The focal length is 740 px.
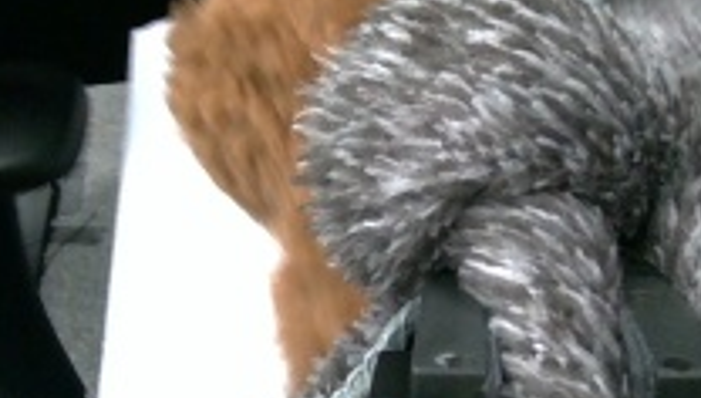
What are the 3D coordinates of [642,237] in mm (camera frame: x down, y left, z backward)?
(5, -40, -95)

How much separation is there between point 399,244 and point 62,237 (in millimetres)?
1433

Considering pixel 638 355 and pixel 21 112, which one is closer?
pixel 638 355

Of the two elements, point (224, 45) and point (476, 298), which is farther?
point (224, 45)

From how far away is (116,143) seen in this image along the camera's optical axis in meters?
1.584

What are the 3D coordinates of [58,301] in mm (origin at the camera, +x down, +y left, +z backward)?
(177, 483, -1312)

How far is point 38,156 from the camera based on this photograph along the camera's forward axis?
1.195 ft

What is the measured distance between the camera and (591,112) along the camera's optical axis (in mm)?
86

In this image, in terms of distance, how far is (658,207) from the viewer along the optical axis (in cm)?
9.4

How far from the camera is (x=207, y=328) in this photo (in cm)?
30.2

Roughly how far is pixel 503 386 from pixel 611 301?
1.7 cm

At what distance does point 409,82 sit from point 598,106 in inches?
0.95

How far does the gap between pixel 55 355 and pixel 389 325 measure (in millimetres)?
473

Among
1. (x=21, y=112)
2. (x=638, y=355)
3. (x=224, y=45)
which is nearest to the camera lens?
(x=638, y=355)

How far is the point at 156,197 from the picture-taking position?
0.363 metres

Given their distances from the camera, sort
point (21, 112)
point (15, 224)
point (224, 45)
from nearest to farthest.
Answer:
point (224, 45), point (21, 112), point (15, 224)

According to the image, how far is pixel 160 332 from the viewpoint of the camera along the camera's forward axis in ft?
1.008

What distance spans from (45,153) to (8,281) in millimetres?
126

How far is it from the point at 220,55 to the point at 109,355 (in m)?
0.156

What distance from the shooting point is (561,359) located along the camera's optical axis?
0.247 feet

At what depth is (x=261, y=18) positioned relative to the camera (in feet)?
0.640

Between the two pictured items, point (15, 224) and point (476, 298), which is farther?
point (15, 224)

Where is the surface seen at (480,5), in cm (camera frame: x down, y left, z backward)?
(-2.4, -1.7, -9.3)
